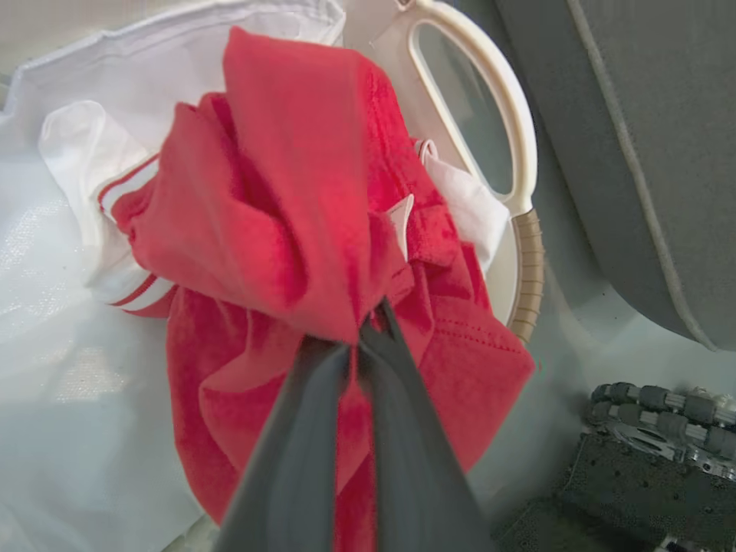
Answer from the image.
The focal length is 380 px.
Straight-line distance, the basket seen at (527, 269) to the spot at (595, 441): 28.3 cm.
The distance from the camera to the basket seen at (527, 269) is 20.4 cm.
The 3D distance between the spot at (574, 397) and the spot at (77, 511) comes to 46.9 cm.
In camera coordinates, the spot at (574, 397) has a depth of 44.7 cm.
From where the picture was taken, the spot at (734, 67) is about 23.2 cm away.
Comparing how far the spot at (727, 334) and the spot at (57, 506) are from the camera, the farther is the spot at (727, 334).
